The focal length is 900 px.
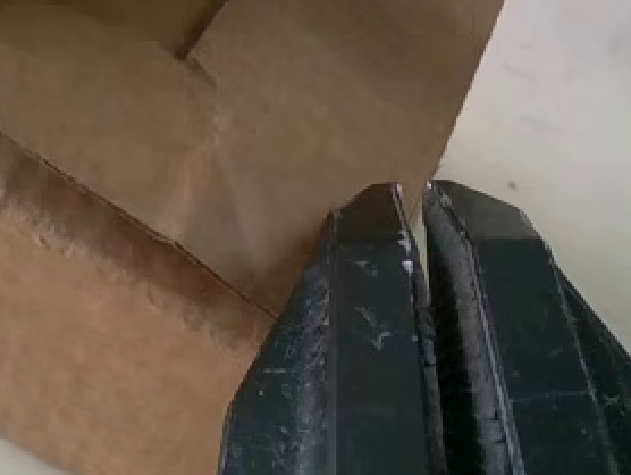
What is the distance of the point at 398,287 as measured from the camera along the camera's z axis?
2.89 inches

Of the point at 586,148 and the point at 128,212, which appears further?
the point at 586,148

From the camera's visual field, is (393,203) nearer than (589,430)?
No

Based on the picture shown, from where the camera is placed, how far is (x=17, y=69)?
0.086 m

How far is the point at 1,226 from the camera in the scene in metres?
0.088

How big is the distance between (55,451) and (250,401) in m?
0.071

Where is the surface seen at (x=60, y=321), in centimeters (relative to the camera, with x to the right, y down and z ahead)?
(-2.8, 0.9, 9.9)

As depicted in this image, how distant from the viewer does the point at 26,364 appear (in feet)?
0.364

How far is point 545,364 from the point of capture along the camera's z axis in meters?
0.065

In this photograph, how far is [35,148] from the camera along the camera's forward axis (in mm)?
84

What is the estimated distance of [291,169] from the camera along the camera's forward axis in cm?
9.9

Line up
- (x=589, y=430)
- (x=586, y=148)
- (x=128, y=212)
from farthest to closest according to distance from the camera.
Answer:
(x=586, y=148)
(x=128, y=212)
(x=589, y=430)

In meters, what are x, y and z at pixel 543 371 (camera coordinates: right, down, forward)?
(0.016, 0.009, 0.065)

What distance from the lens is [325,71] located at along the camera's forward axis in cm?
10.5

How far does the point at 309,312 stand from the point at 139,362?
3.3 cm

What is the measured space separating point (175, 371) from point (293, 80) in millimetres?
35

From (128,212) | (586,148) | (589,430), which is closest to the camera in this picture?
(589,430)

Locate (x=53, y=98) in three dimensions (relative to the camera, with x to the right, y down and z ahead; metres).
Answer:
(-0.026, -0.014, 0.086)

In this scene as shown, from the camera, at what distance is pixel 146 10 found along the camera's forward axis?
10.0 centimetres

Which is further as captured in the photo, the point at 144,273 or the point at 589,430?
the point at 144,273

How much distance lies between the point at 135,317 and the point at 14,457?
0.052 m

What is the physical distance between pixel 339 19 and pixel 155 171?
0.034 meters
